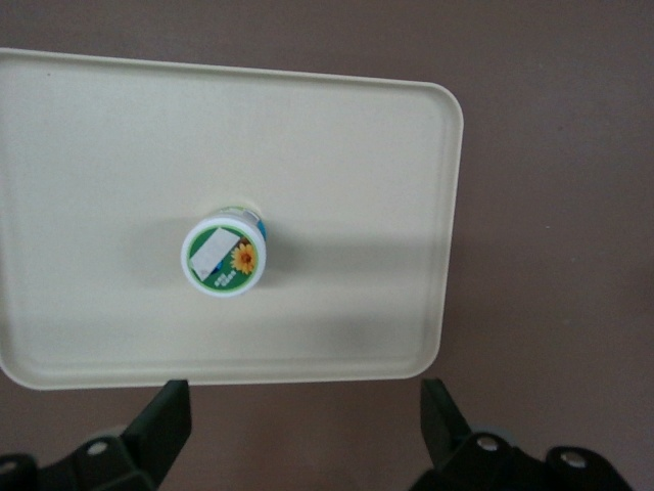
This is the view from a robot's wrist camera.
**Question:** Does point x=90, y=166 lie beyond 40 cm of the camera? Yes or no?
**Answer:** no

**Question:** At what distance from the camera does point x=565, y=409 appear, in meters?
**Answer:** 0.430 m

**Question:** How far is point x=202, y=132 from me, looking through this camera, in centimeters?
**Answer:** 31.7 cm

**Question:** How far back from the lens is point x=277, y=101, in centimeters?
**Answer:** 32.0 cm

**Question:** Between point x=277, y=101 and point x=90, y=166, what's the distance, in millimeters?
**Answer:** 157 mm

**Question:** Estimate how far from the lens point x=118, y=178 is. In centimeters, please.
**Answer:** 31.5 cm

